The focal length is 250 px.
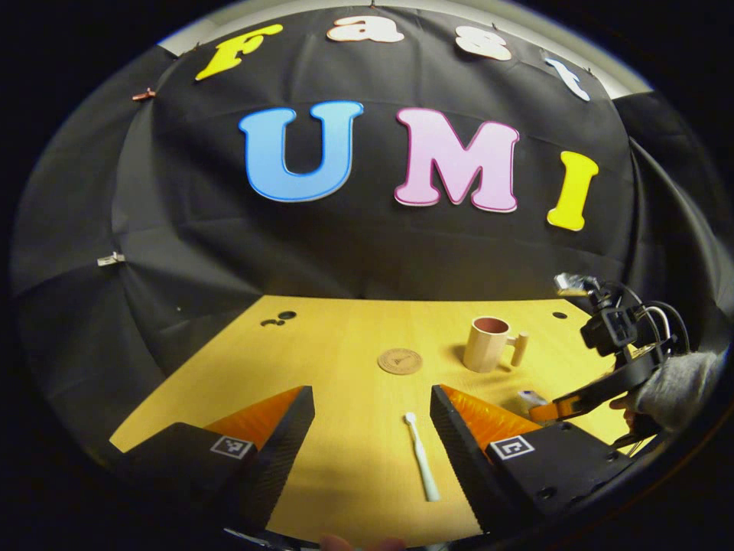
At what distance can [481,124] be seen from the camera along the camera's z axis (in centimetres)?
49.4

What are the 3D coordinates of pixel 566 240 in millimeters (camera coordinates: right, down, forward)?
(669, -139, 612)

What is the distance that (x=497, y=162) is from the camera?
1.757 feet

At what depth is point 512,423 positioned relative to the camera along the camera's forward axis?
3.17 inches

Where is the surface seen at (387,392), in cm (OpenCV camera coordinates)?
(3.4, 22.7, 37.6)

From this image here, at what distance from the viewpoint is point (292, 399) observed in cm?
12.3

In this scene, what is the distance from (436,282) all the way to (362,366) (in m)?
0.40

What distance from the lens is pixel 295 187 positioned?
58.0 centimetres

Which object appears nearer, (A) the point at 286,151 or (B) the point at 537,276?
(A) the point at 286,151

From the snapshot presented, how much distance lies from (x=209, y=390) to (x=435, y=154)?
2.544 ft

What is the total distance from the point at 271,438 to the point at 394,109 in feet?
2.34

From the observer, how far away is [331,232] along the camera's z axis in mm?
659

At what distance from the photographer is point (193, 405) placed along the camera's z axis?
0.28 metres

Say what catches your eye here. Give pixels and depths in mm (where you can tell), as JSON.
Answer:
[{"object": "coaster", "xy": [400, 360], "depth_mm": 468}, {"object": "cup", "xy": [487, 343], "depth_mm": 381}, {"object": "grey sleeve", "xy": [680, 379]}, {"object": "toothpaste", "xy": [531, 396]}, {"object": "toothbrush", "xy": [420, 458], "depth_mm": 223}]

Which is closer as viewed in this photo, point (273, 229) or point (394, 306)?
point (273, 229)

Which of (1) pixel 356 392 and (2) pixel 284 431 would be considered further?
(1) pixel 356 392

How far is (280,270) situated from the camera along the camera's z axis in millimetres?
726

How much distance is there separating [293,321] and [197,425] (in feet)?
1.37
